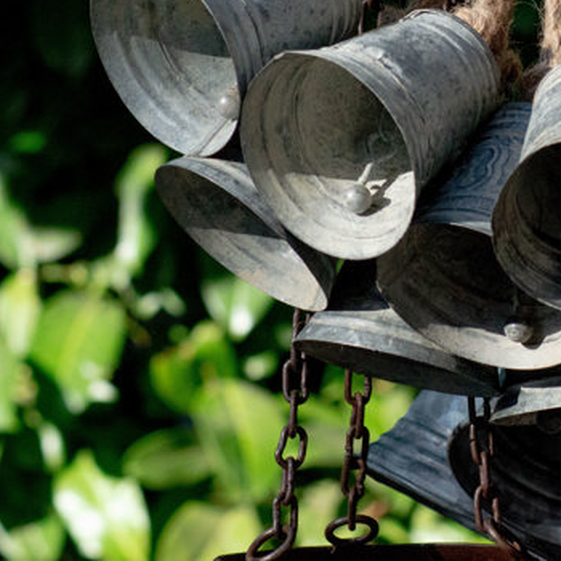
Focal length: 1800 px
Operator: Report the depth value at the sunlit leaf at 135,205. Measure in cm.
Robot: 91.7
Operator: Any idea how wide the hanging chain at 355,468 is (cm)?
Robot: 0.8
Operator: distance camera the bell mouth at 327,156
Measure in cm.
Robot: 55.1
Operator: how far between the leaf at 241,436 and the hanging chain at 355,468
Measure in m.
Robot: 0.283
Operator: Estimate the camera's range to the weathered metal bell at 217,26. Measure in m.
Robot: 0.574
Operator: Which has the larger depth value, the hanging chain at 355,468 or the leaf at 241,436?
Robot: leaf
